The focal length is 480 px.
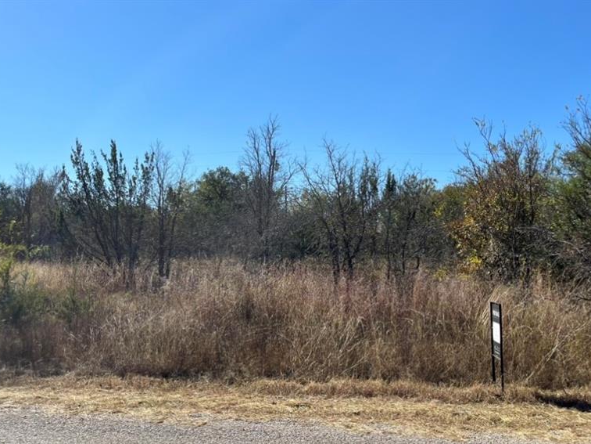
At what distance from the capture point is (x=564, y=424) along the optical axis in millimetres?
4259

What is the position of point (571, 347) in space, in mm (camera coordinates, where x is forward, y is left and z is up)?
(5832, -3339, -1517)

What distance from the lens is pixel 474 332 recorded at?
20.3 ft

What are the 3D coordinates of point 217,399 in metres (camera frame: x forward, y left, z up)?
(4.91, 0.80, -1.83)

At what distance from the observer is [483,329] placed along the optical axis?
6.22m

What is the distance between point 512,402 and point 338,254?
309 inches

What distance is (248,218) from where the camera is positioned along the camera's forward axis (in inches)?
569

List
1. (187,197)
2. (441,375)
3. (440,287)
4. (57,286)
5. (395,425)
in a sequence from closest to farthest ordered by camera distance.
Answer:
(395,425), (441,375), (440,287), (57,286), (187,197)

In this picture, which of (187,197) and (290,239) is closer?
(290,239)

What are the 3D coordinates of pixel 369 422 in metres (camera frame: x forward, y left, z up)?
(4.24, -0.65, -1.78)

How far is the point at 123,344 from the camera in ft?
20.2

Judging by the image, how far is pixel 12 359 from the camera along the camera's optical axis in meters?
6.26

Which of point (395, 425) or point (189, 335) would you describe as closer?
point (395, 425)

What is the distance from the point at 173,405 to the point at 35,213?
24.8 meters

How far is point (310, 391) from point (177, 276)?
5.16 metres

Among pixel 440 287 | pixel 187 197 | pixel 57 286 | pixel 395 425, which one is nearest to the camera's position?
pixel 395 425

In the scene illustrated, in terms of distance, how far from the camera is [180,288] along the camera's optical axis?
7906mm

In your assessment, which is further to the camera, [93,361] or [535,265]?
[535,265]

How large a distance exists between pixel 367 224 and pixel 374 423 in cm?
863

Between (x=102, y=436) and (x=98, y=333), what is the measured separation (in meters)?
2.84

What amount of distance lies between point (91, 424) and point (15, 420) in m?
0.76

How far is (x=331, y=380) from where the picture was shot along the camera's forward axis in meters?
5.42

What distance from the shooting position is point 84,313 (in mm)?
7303
